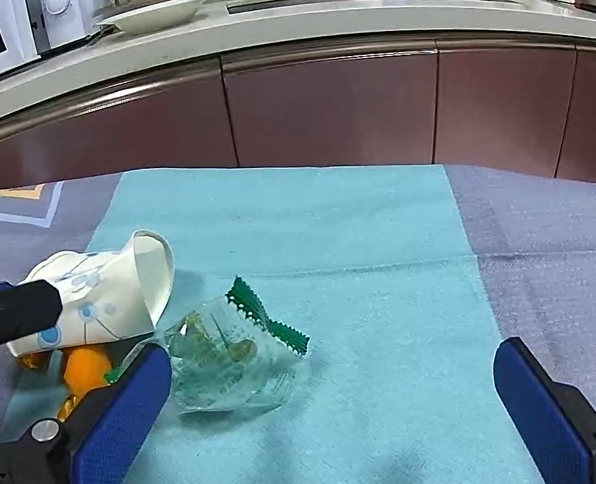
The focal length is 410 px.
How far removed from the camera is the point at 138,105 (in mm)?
541

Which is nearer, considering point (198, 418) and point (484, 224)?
point (198, 418)

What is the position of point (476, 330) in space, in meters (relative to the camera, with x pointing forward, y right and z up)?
(0.177, 0.085, -0.043)

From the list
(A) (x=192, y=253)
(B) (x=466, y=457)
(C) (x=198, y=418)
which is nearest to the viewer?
(B) (x=466, y=457)

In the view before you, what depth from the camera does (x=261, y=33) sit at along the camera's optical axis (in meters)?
0.52

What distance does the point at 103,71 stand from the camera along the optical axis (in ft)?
1.64

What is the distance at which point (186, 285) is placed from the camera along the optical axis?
226 millimetres

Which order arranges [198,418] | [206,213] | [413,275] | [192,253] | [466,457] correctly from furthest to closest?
[206,213] → [192,253] → [413,275] → [198,418] → [466,457]

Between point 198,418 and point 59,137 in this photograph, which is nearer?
point 198,418

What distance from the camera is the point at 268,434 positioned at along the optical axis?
15.3 cm

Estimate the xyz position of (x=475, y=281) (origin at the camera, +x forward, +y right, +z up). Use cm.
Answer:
(20.0, 9.4, -2.2)

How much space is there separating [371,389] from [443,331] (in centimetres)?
4.6

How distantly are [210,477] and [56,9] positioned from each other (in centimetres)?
80.9

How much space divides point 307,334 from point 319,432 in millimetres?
51

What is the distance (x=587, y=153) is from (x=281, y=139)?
2.450 ft

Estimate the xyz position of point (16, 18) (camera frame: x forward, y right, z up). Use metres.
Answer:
(0.517, -0.517, 0.394)

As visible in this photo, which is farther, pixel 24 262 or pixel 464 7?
pixel 464 7

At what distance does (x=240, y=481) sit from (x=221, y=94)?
53.1cm

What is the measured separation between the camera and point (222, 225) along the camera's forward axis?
265mm

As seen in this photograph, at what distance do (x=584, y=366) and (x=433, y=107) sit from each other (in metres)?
0.58

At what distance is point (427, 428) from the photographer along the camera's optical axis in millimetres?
145

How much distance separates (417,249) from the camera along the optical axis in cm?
22.4

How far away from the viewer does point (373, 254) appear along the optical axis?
8.90 inches
